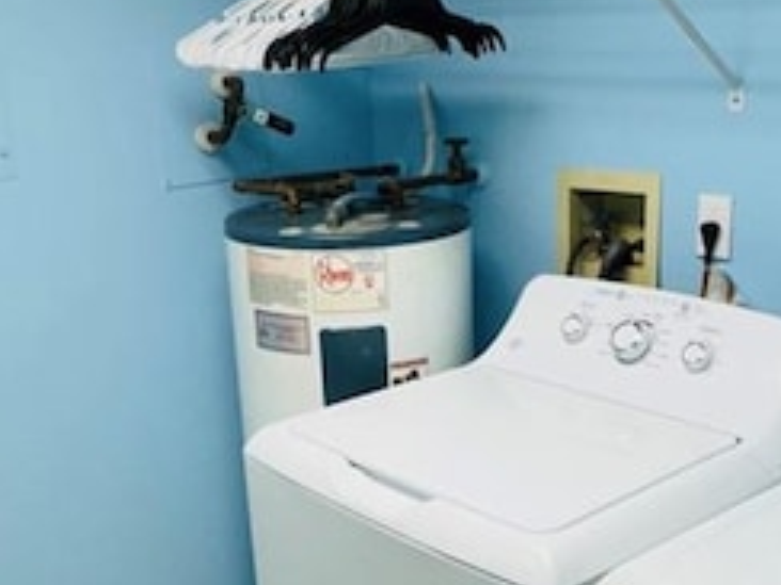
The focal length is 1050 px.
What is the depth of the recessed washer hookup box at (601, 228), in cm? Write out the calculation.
Endpoints: (607, 171), (607, 280)
Real size ≈ 22.8 cm
Size in pixels = 280 - 171 = 109 px
Depth = focal length × real size / size in pixels = 1050 × 22.8 / 109 = 219.6 cm
